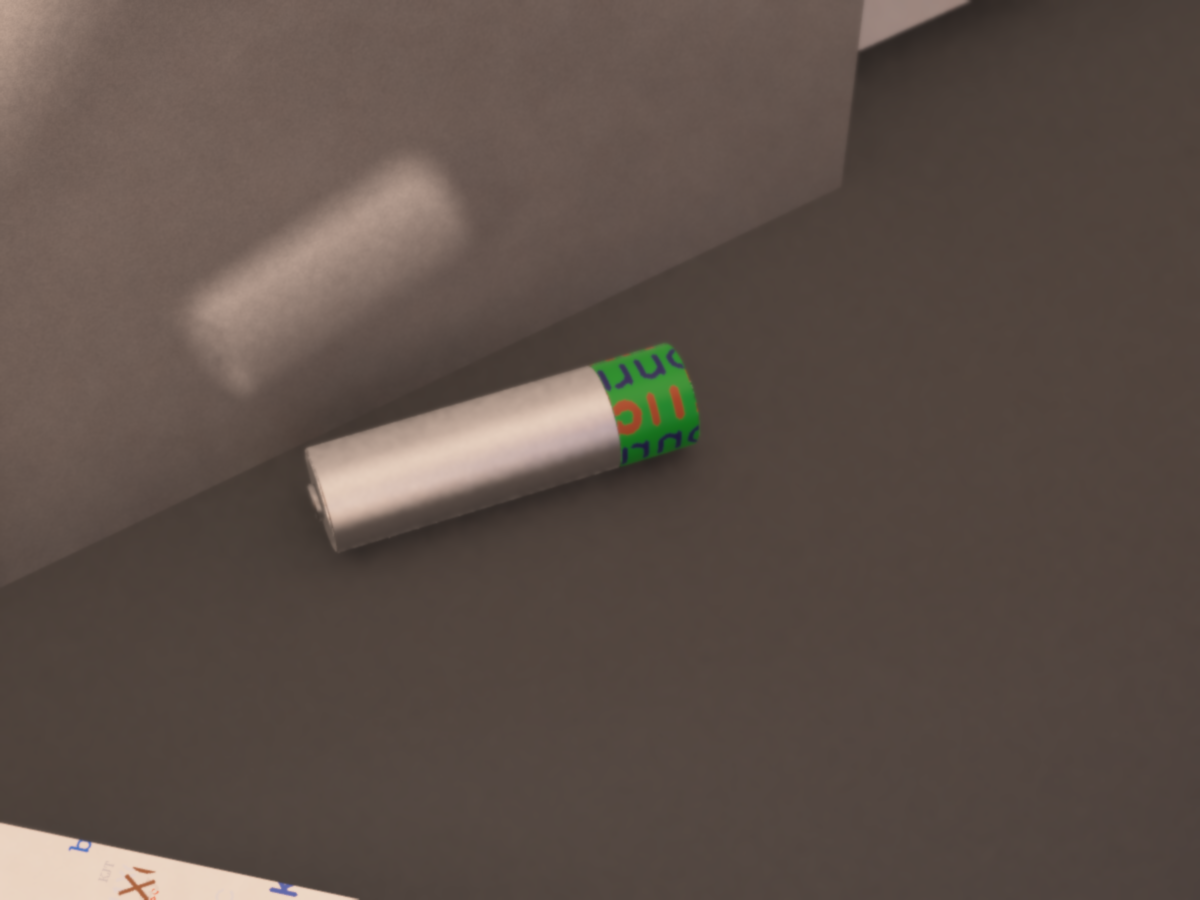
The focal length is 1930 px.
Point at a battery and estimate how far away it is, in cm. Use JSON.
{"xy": [501, 446], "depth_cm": 31.9}
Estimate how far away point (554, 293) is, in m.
0.351
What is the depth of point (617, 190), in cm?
34.1
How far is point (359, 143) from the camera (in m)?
0.297
